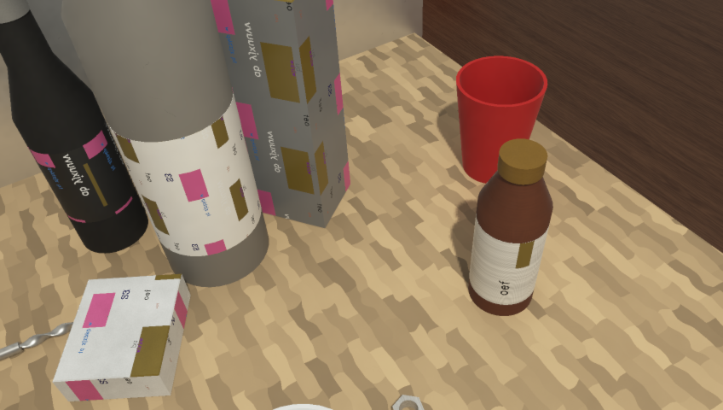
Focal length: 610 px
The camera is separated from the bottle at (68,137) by 45.4 centimetres.
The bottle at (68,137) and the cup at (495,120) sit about 33.6 centimetres from each other.
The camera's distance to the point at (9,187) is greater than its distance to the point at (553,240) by 8.9 centimetres.
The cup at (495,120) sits 51.1 centimetres from the camera.
